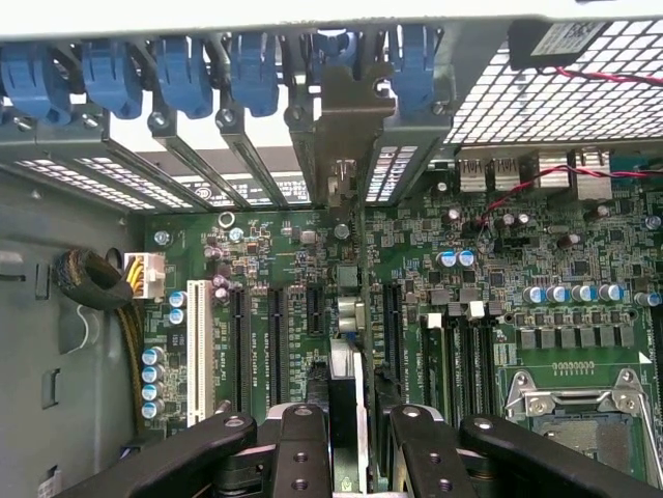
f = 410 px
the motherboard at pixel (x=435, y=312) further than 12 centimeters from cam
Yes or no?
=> Yes
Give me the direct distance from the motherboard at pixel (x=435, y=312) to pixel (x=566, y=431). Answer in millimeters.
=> 91 millimeters
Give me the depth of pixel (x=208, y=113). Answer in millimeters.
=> 117 millimeters
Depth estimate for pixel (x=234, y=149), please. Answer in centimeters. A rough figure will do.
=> 13 centimeters
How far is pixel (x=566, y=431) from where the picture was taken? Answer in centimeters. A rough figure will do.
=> 21 centimeters
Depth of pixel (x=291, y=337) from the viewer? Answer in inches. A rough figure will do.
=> 9 inches
